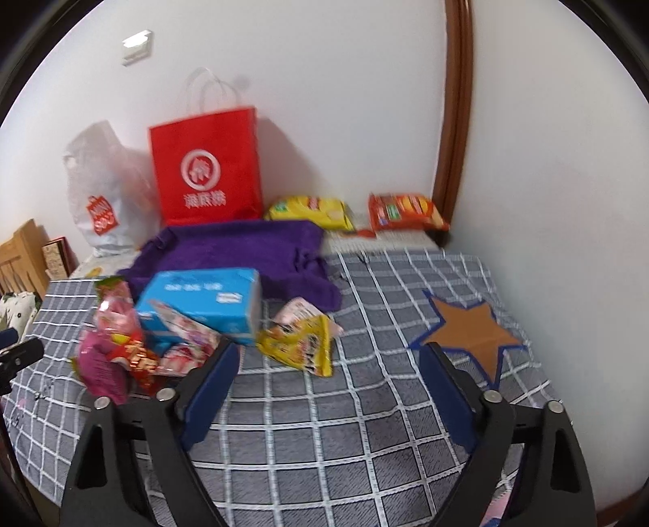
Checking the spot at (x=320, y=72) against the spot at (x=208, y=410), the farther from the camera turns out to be the spot at (x=320, y=72).
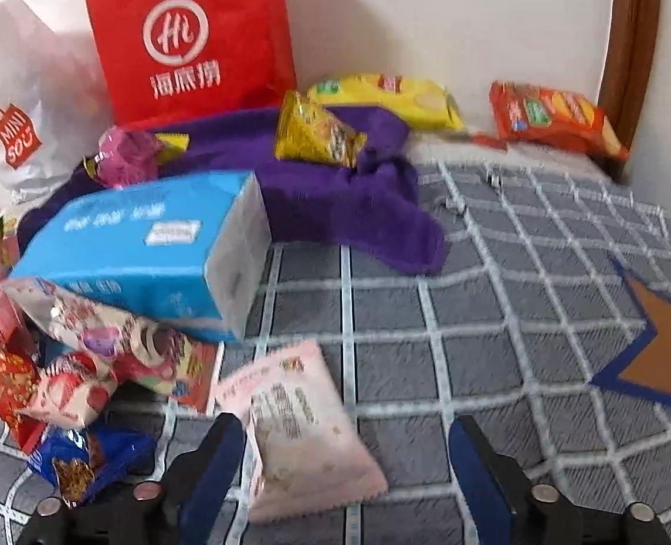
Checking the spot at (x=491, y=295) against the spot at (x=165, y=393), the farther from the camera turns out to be the spot at (x=491, y=295).
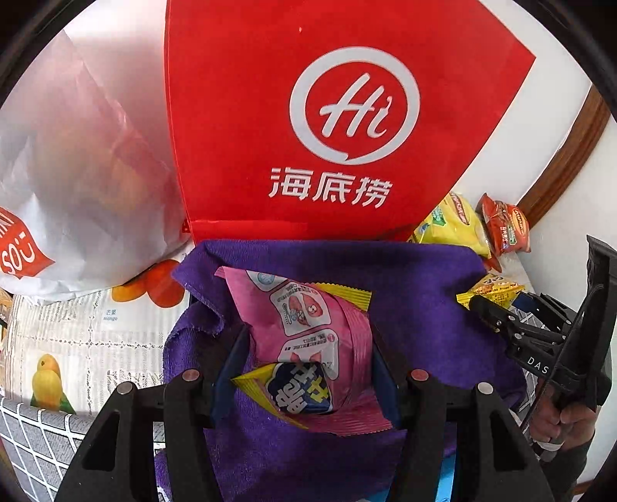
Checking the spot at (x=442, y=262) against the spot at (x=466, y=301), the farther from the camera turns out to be the spot at (x=442, y=262).
